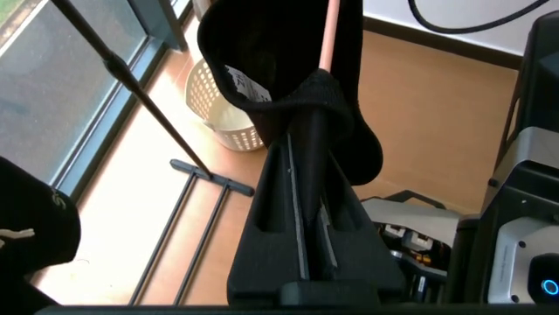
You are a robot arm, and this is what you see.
point (77, 101) depth value: 123cm
point (530, 274) depth value: 32cm
point (28, 129) depth value: 108cm
point (183, 279) depth value: 116cm
